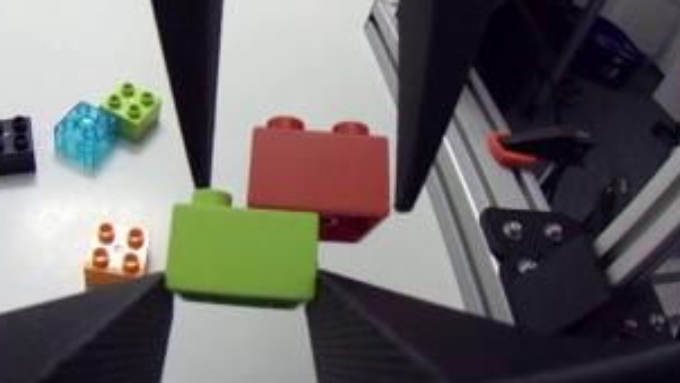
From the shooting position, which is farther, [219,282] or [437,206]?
[437,206]

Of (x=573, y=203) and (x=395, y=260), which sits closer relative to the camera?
(x=395, y=260)

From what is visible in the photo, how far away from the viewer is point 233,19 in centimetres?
45.7

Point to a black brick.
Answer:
(10, 147)

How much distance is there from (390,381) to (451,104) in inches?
3.51

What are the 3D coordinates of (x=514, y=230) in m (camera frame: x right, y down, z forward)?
(0.113, 0.026, 0.315)

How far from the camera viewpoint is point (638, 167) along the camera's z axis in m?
2.12

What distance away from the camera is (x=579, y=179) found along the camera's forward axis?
6.044 feet

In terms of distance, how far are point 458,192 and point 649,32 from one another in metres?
3.49

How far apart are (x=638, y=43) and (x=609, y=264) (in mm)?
3525

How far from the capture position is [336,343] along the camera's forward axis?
3.50 inches

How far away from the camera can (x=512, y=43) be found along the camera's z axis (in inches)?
72.36

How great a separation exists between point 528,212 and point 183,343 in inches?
9.31

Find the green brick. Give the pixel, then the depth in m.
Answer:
(242, 251), 0.109 m

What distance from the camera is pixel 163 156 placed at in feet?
1.05

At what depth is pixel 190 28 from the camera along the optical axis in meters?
0.12

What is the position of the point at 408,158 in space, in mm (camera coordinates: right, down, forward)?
(19, -8, 137)

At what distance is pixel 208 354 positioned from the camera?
0.25m

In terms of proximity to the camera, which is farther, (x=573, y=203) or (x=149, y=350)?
(x=573, y=203)

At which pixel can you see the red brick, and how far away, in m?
[323,167], 0.120 m
